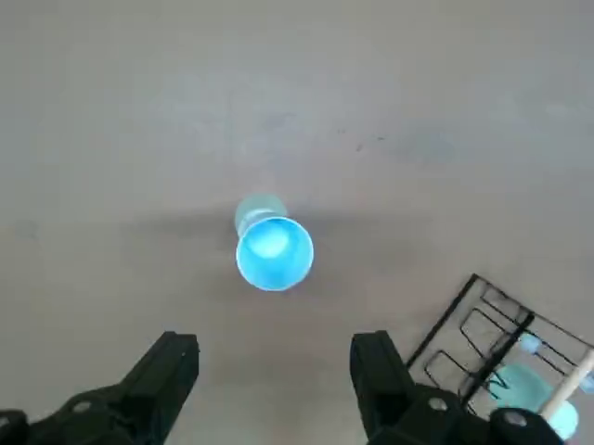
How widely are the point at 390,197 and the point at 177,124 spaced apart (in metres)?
0.31

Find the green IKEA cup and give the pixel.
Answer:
(257,209)

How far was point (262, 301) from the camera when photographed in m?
0.54

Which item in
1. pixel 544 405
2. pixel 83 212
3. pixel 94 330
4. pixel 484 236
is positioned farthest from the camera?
pixel 484 236

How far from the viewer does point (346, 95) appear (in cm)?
49.3

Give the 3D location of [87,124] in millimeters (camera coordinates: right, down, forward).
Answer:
(-277, -133, 465)

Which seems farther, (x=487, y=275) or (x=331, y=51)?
(x=487, y=275)

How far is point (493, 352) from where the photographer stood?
59.1 cm

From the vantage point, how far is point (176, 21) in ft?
1.49

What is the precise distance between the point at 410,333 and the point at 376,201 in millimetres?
223

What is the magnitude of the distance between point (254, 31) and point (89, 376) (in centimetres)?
54.7

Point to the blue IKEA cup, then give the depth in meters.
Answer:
(276, 253), 0.433 meters

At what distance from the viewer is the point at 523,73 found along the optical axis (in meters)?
0.51

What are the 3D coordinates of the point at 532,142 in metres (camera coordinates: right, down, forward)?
(0.349, -0.127, 0.535)

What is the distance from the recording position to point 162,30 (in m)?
0.45

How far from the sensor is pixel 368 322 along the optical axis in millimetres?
562

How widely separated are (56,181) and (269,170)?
284 mm

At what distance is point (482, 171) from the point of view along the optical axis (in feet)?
1.75

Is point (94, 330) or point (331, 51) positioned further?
point (94, 330)
